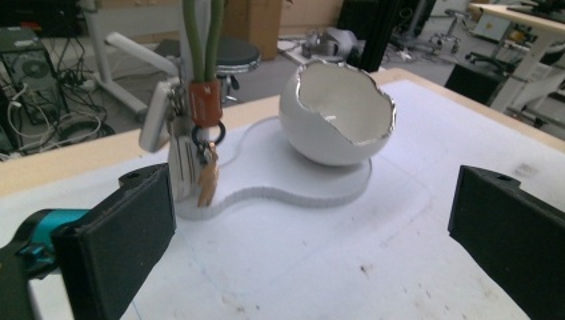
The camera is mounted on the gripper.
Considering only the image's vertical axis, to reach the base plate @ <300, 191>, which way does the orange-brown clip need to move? down
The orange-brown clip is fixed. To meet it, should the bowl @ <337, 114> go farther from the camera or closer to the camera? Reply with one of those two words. closer
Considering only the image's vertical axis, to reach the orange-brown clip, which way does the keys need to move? up
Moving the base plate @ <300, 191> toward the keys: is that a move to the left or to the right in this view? left
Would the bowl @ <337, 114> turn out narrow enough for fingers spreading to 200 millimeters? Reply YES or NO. YES
